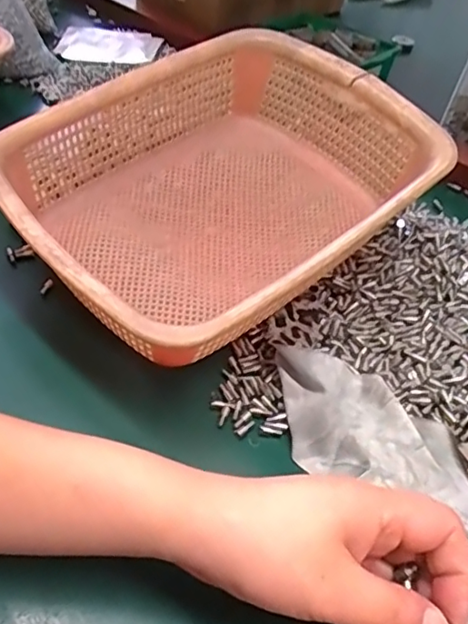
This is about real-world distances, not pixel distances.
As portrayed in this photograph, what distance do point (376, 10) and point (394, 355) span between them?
772 mm

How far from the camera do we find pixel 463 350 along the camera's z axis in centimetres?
42.0

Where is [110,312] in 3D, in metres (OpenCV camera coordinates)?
(-0.066, 0.000, 0.299)

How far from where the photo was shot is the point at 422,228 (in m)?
0.484

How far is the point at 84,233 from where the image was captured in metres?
0.420

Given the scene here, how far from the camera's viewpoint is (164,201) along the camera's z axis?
0.460m

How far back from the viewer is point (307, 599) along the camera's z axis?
221 mm

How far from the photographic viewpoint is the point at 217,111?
502mm

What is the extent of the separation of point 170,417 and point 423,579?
163 mm

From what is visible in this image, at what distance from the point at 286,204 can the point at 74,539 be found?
32.3 cm

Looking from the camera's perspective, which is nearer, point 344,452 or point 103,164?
point 344,452

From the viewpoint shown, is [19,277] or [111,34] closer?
[19,277]

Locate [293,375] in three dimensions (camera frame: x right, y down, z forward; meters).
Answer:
(0.034, 0.039, 0.351)

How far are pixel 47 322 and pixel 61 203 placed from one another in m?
0.107

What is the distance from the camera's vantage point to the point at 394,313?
434mm

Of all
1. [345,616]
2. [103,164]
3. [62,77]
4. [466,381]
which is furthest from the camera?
[62,77]

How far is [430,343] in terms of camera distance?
418 mm

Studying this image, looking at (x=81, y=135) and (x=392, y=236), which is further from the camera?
(x=392, y=236)

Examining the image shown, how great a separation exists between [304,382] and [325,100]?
0.254m

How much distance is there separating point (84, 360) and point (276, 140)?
26.2 centimetres

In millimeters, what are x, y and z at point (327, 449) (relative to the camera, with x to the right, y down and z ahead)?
(53, 80, 339)

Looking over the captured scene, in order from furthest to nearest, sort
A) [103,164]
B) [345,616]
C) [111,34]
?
1. [111,34]
2. [103,164]
3. [345,616]

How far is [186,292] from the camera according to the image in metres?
0.402
